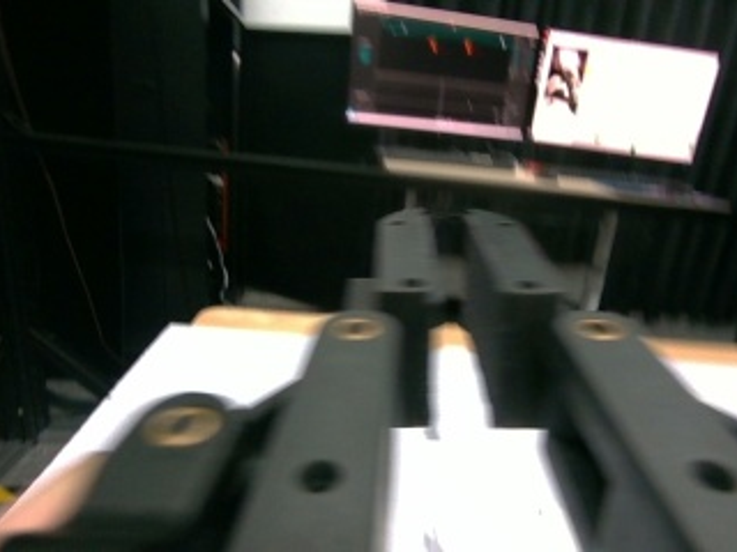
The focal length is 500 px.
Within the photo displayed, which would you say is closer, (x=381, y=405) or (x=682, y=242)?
(x=381, y=405)

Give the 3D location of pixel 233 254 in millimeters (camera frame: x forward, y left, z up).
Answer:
(2192, 568, 94)

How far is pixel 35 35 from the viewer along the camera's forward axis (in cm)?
118.0

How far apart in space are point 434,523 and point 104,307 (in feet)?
4.876

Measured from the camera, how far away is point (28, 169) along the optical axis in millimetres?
1267

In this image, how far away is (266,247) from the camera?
2208 millimetres

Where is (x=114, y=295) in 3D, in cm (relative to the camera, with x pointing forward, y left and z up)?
(151.1, 73.2, -5.7)

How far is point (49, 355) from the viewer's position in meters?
1.343

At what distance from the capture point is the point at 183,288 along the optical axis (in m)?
1.612

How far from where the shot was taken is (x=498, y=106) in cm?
175.9

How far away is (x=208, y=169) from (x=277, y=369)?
0.790 meters

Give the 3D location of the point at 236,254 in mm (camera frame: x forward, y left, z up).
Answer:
(2212, 564, 95)

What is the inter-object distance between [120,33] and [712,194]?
260.9cm

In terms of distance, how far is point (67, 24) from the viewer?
117.8cm

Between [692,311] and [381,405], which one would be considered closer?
[381,405]

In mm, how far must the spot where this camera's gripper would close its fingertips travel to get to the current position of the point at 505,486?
250

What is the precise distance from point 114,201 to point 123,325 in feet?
1.218

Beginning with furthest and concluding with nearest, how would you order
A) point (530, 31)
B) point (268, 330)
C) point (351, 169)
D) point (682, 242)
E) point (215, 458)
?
point (682, 242)
point (530, 31)
point (351, 169)
point (268, 330)
point (215, 458)

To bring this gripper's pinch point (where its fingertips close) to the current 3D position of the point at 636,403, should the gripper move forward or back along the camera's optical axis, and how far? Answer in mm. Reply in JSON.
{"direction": "back", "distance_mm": 52}

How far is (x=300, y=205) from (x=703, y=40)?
1.986m

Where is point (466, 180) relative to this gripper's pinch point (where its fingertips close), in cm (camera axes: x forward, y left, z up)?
(104.2, -21.1, 22.5)

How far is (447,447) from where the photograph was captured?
0.348 m

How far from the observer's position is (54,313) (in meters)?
1.413

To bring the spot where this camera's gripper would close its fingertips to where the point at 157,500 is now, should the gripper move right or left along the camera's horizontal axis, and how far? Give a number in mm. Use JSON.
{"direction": "left", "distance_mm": 40}

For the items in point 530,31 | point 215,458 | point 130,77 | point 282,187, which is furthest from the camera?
point 282,187

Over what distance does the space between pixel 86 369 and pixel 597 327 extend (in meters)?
1.514
